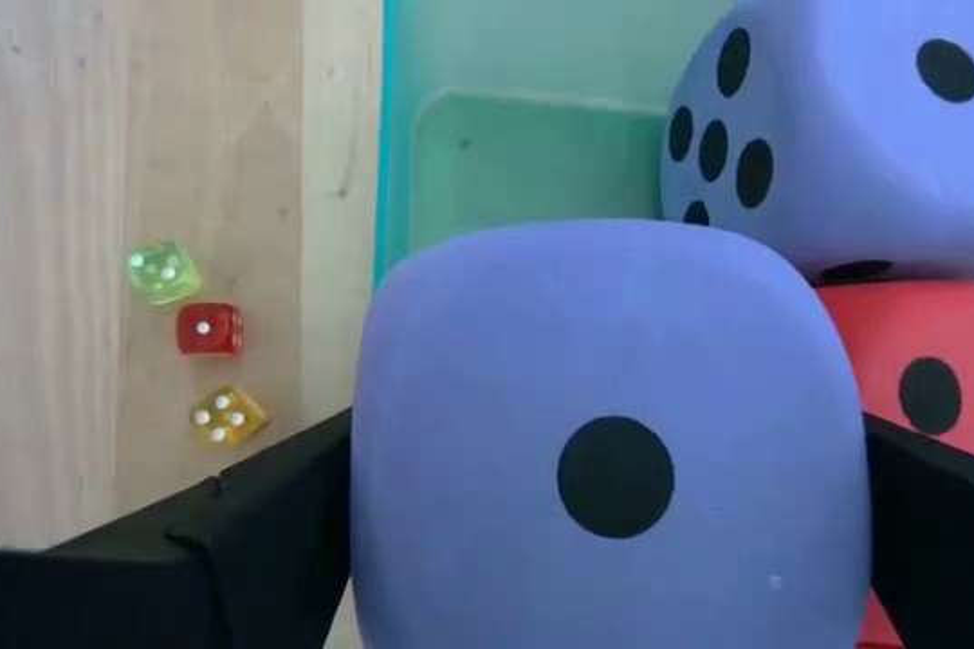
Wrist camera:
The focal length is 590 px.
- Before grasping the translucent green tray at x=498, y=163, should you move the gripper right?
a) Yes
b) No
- b)
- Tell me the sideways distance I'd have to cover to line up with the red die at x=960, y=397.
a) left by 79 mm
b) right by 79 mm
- b)
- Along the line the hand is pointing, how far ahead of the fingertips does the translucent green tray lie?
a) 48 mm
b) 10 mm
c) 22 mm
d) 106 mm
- d)
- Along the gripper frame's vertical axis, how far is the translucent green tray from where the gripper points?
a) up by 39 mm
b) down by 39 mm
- a)
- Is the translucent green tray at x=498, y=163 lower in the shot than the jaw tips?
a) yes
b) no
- b)
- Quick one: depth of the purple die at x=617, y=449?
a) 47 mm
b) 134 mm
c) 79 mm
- c)
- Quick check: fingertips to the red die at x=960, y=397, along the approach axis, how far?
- 15 mm
